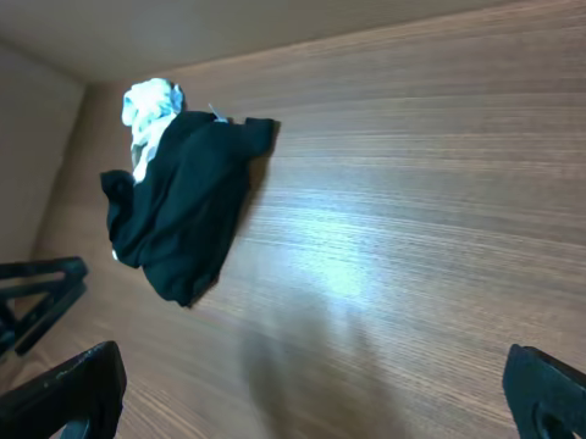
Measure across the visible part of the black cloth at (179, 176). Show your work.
True size ~ 22.6 cm
Endpoints: (143, 266), (205, 113)
Size in pixels = sqrt((205 - 143)**2 + (266 - 113)**2) = 165 px
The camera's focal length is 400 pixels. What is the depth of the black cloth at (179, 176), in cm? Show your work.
Distance = focal length * true size / size in pixels = 400 * 22.6 / 165 = 54.8 cm
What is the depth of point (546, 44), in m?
0.362
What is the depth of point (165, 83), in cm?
66.8
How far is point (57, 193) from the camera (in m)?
0.848
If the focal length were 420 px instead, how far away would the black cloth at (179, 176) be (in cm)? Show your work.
Distance = focal length * true size / size in pixels = 420 * 22.6 / 165 = 57.5 cm
